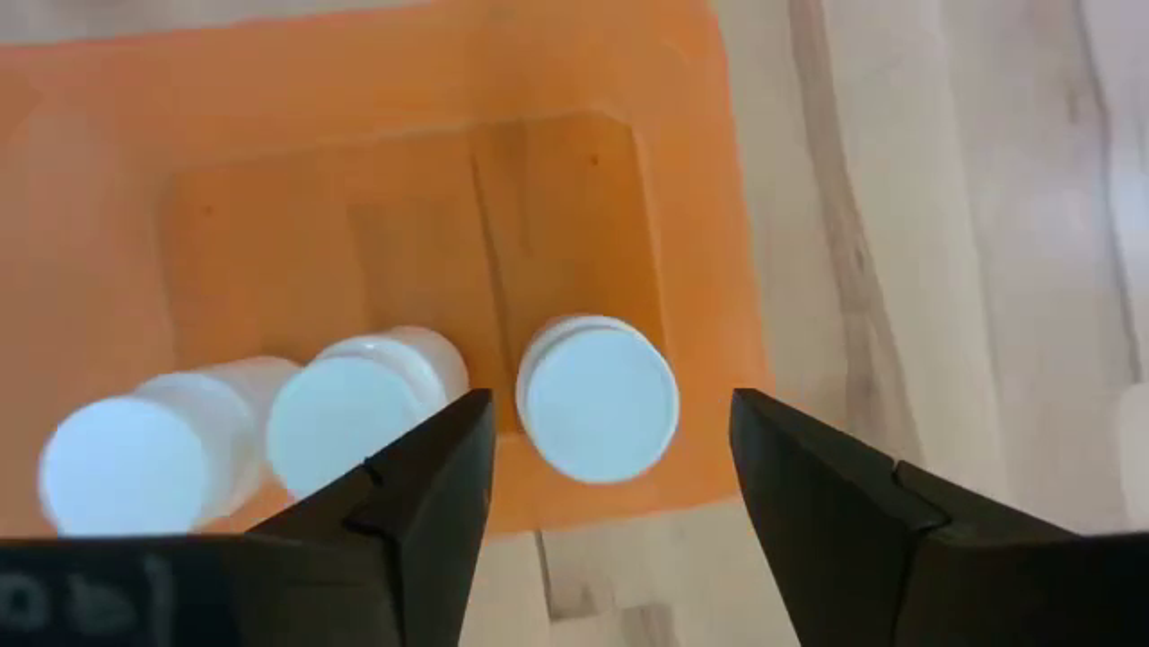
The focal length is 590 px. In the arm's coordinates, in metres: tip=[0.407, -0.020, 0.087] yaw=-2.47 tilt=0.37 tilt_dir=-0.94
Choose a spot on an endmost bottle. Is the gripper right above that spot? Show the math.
Endmost bottle: pixel (598, 396)
Where the gripper would land: (617, 408)
Offset right in the image ≈ -0.004 m
Offset up in the image ≈ 0.003 m
Image right, in the arm's axes = (cos(yaw), sin(yaw)) = (cos(-2.47), sin(-2.47)) = (-0.783, -0.622)
Image up, in the arm's axes = (-sin(yaw), cos(yaw)) = (0.622, -0.783)
Move = offset right * image right + offset up * image up = -0.004 * (-0.783, -0.622) + 0.003 * (0.622, -0.783) = (0.005, 0.000) m
New position = tip + move = (0.407, -0.020) + (0.005, 0.000) = (0.412, -0.020) m
Distance to move = sqrt(0.005^2 + 0.000^2) = 0.005 m
Lined up (within 0.02 m)? 0.005 < 0.02, so yes
